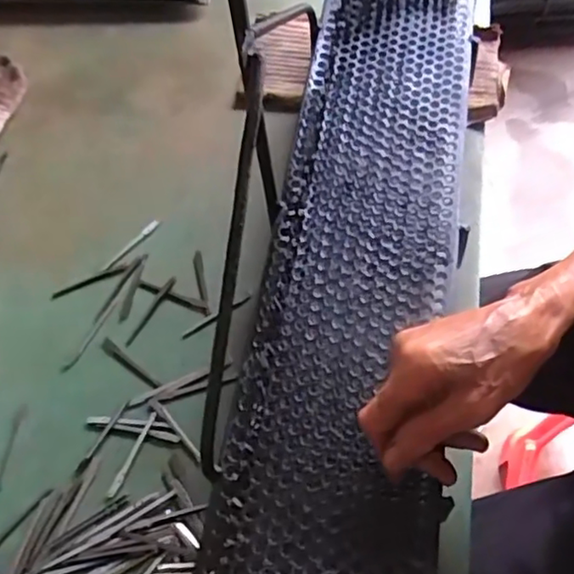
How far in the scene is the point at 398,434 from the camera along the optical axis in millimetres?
350

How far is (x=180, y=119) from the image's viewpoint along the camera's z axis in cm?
68.6

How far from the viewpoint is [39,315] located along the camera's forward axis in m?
0.563

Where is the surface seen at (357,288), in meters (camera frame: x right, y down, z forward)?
(0.053, 0.002, 0.466)

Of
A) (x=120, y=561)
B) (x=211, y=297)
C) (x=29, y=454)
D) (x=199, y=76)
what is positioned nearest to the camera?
(x=120, y=561)

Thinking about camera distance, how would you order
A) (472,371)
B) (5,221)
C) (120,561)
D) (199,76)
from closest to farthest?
(472,371) → (120,561) → (5,221) → (199,76)

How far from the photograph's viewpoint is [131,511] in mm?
456

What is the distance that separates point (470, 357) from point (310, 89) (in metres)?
0.318

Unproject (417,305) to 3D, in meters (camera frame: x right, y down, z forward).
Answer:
(0.096, 0.014, 0.455)

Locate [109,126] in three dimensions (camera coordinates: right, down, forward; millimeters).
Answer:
(-181, -164, 690)

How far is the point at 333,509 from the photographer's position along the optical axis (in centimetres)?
38.7

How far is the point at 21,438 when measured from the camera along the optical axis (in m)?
0.502

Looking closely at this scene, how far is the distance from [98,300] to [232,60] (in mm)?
295

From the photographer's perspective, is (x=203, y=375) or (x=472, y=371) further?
(x=203, y=375)

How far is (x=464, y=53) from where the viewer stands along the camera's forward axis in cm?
58.3

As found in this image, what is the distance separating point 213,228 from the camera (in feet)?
1.936

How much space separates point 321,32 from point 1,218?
0.345m

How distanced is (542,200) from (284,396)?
116.8 cm

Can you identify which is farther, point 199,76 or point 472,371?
point 199,76

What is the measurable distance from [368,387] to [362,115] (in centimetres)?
25.6

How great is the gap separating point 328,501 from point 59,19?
0.639 metres

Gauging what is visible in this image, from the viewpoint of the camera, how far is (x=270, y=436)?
1.352ft
